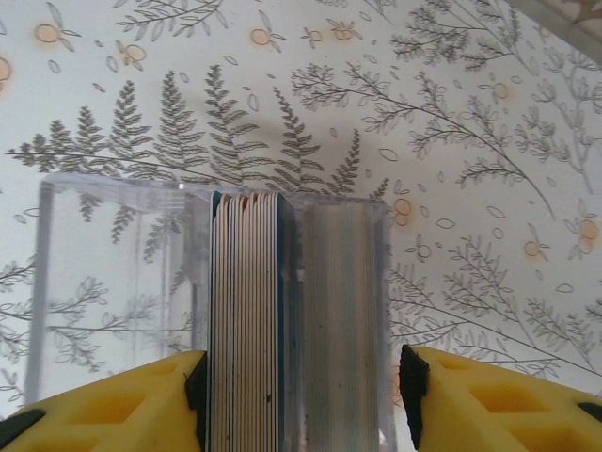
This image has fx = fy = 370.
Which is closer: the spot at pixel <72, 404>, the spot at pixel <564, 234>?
the spot at pixel <72, 404>
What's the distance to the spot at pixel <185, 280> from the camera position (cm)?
approx. 15.2 centimeters
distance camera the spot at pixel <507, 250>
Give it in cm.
approx. 19.3 centimeters
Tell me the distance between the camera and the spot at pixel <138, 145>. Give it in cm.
approx. 15.4 centimeters
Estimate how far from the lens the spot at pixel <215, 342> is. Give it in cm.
approx. 8.7 centimeters
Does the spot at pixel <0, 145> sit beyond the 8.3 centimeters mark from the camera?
yes
